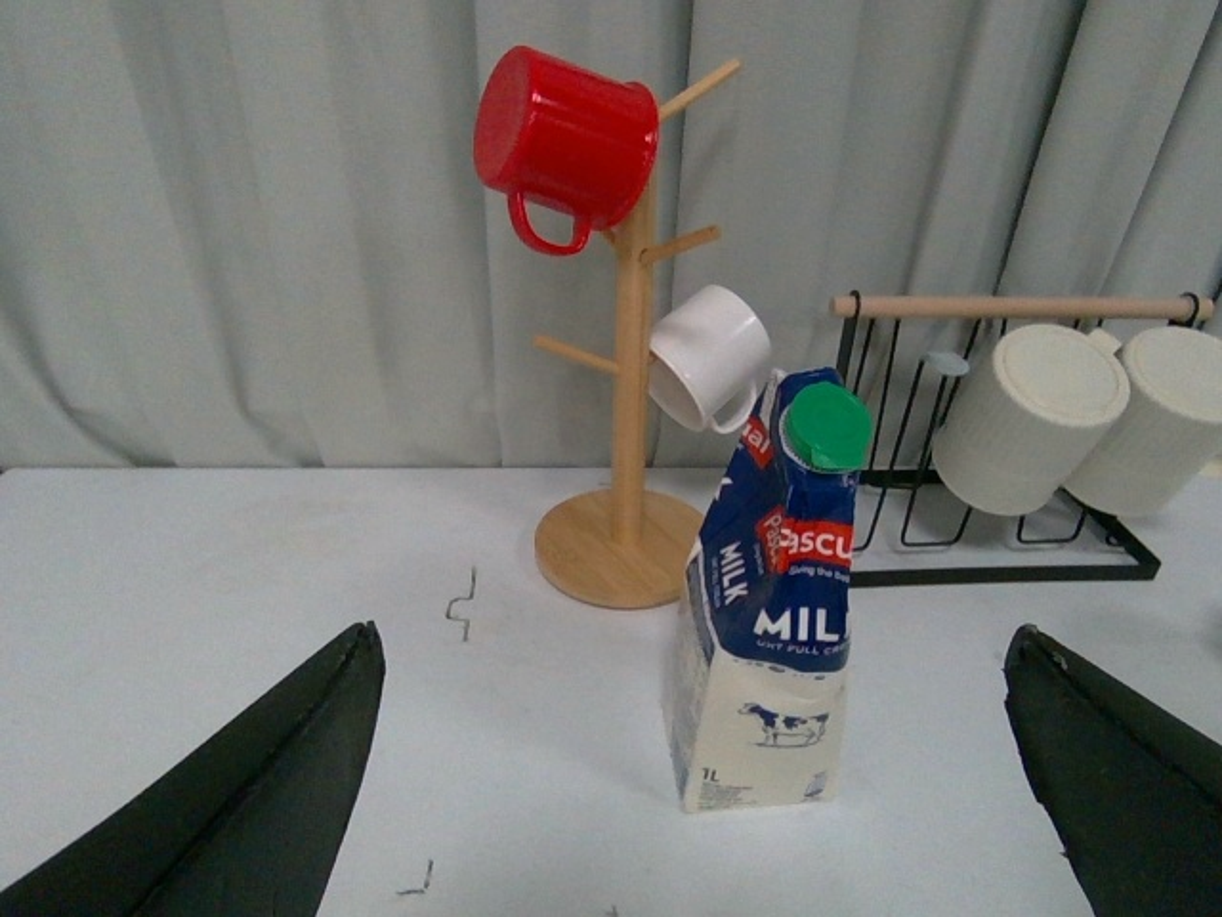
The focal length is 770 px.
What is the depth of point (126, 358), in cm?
54.6
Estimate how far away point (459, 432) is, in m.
0.605
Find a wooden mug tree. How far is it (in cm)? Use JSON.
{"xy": [613, 545], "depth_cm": 52.7}
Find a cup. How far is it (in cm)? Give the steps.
Location: (711, 348)
Endpoints: (684, 426), (729, 291)
Size in the image = sqrt((729 - 684)**2 + (426 - 291)**2) = 142 px
Actual size ~ 9.1 cm
Distance = focal length * actual size / size in the image = 770 * 9.1 / 142 = 49.3 cm
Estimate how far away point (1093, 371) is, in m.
0.433
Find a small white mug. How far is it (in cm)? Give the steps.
Location: (1033, 409)
Endpoints: (958, 497), (1098, 330)
Size in the image = sqrt((1098 - 958)**2 + (497 - 330)**2) = 218 px
Actual size ~ 12.8 cm
Distance = focal length * actual size / size in the image = 770 * 12.8 / 218 = 45.2 cm
